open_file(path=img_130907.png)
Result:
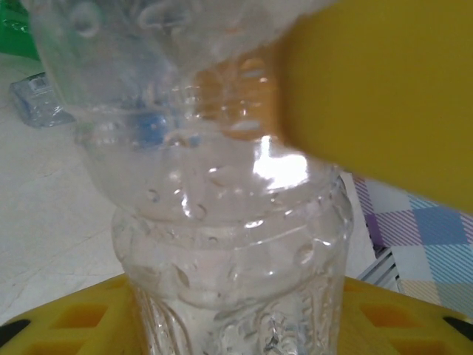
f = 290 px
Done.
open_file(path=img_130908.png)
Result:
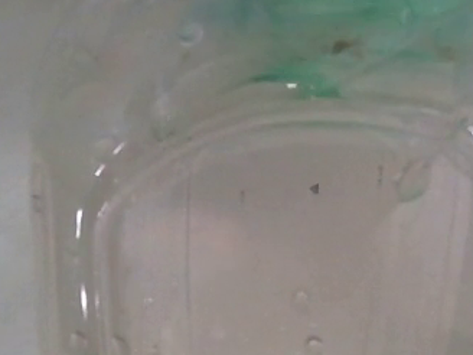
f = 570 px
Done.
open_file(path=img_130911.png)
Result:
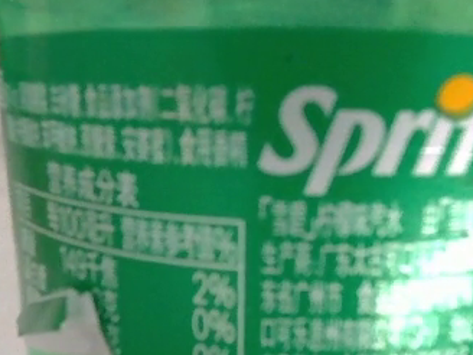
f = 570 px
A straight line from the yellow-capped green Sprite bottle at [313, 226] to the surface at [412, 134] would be 12 millimetres long.
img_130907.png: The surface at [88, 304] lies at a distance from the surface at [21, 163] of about 293 millimetres.
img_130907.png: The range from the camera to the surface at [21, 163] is 294 millimetres.
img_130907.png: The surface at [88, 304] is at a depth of 69 millimetres.
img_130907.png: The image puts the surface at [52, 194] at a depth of 306 millimetres.
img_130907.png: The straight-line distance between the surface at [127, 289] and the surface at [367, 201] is 771 millimetres.
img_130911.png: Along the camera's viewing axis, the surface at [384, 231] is 50 millimetres out.
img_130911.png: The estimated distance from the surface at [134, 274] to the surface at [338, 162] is 22 millimetres.
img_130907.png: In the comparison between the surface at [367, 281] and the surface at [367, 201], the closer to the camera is the surface at [367, 281].
